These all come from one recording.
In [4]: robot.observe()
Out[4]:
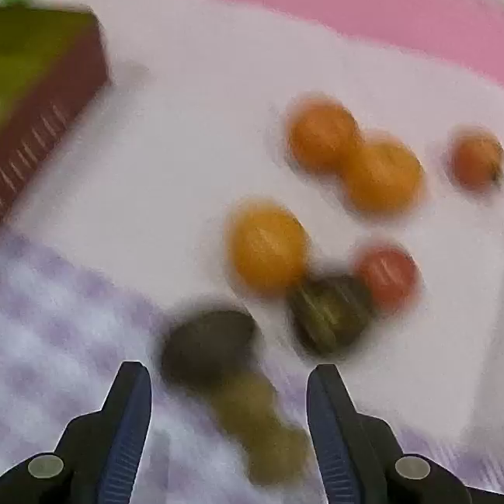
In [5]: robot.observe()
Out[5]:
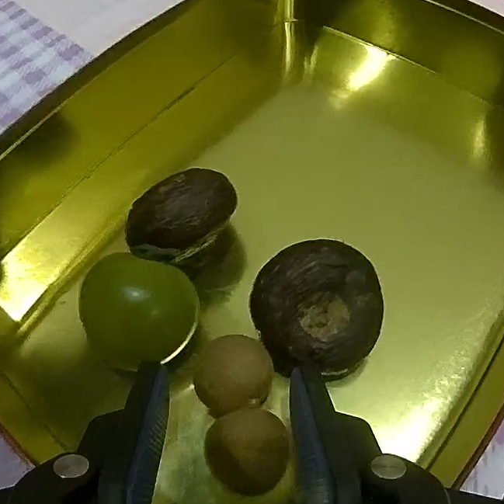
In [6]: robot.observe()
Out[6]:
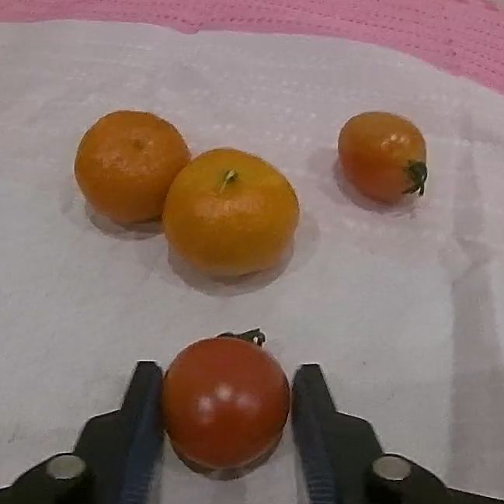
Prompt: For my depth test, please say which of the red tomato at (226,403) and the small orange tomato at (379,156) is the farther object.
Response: the small orange tomato

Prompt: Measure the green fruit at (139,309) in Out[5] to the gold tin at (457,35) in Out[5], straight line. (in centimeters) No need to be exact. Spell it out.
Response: eighteen centimetres

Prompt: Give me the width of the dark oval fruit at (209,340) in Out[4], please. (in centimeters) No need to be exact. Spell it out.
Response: four centimetres

